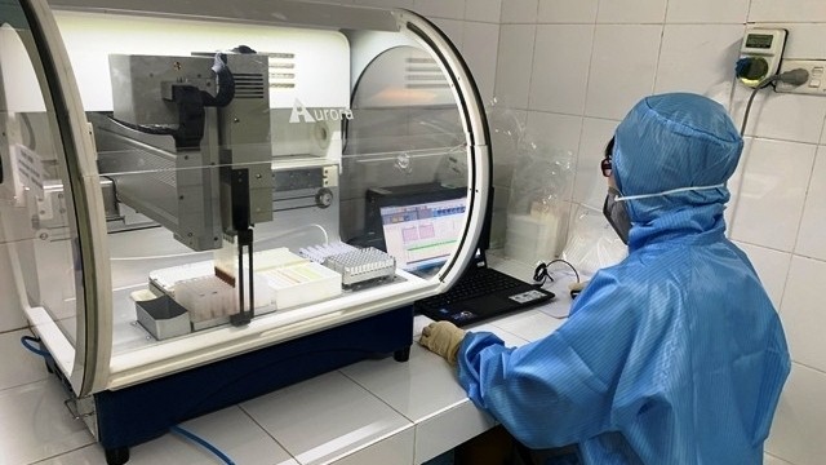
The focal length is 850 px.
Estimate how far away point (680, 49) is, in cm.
206.4
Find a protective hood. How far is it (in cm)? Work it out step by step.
Pixel: (675, 163)
Endpoints: (664, 237), (687, 93)
Apparent span = √((687 − 664)² + (237 − 93)²) = 146 px
Real span ≈ 25.8 cm
Distance from the camera = focal length × real span / apparent span = 850 × 25.8 / 146 = 150.2 cm
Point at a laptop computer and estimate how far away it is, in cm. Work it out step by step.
Pixel: (434, 246)
Endpoints: (368, 196), (507, 313)
Apparent span = √((507 − 368)² + (313 − 196)²) = 182 px
Real span ≈ 42.5 cm
Distance from the camera = focal length × real span / apparent span = 850 × 42.5 / 182 = 198.5 cm
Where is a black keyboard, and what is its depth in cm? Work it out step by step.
Pixel: (474, 287)
Endpoints: (421, 302), (523, 282)
Apparent span = √((523 − 421)² + (302 − 282)²) = 104 px
Real span ≈ 26.1 cm
Distance from the camera = focal length × real span / apparent span = 850 × 26.1 / 104 = 213.3 cm
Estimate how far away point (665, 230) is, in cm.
153.4
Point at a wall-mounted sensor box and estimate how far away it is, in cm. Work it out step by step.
Pixel: (760, 54)
Endpoints: (745, 83), (775, 29)
Apparent span = √((775 − 745)² + (83 − 29)²) = 62 px
Real span ≈ 13.8 cm
Distance from the camera = focal length × real span / apparent span = 850 × 13.8 / 62 = 189.2 cm
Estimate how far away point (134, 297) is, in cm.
154.8
